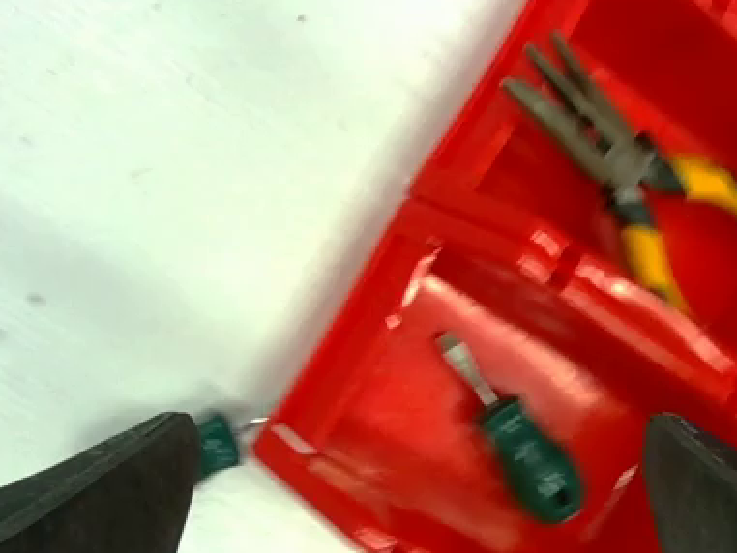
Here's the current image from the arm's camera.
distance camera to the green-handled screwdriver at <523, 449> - 310 millimeters
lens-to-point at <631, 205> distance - 300 millimeters
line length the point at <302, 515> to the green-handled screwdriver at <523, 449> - 99 millimeters
